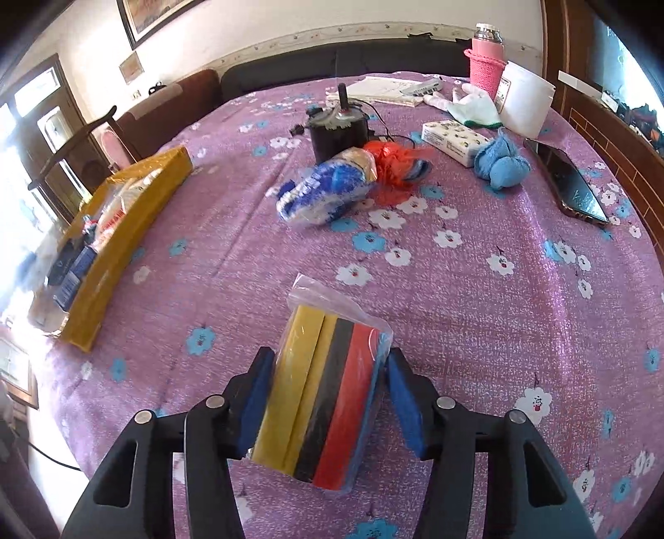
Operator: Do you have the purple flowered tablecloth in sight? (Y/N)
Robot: Y
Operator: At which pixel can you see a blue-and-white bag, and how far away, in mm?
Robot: column 328, row 192, 173 mm
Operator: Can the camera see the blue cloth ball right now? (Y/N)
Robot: Y
